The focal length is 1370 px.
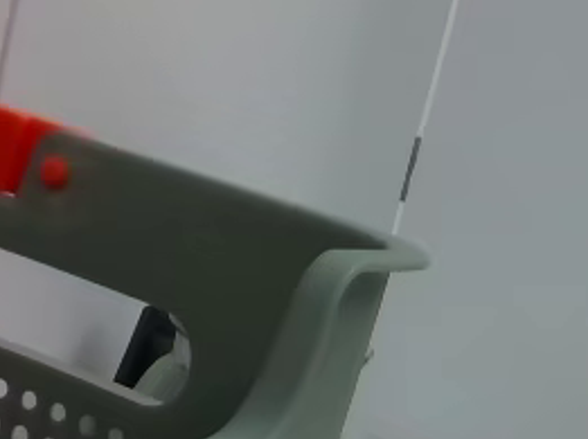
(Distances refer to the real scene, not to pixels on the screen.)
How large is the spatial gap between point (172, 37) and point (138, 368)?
152 millimetres

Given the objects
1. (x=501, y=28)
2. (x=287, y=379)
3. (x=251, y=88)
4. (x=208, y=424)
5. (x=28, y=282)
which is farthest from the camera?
(x=501, y=28)

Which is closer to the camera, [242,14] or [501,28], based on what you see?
[242,14]

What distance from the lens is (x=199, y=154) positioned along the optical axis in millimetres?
690

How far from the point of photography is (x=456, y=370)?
2.911 feet

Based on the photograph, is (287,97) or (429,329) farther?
(429,329)

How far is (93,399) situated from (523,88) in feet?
1.78

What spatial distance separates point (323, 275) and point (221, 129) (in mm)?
445

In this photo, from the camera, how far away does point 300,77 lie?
755 millimetres

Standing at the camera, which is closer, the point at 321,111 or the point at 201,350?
the point at 201,350

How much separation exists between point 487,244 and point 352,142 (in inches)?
4.67

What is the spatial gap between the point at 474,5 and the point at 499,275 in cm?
17.2

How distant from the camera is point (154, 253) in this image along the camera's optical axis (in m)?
0.37

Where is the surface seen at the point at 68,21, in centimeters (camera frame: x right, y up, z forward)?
(-9.1, 8.0, 58.5)

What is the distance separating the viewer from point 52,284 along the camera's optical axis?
62.3 cm

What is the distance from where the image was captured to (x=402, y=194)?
2.951 ft

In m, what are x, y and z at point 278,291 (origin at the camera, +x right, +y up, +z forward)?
(-0.004, -0.018, 0.348)

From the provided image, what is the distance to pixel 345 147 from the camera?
82.1cm

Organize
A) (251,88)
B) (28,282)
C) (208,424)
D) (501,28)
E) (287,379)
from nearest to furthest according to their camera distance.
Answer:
(287,379)
(208,424)
(28,282)
(251,88)
(501,28)

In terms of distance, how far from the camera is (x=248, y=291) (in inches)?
13.90

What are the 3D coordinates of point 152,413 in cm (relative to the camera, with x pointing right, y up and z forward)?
(-3.8, -5.2, 36.8)

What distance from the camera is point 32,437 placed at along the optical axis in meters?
0.38

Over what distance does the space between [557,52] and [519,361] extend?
196 mm
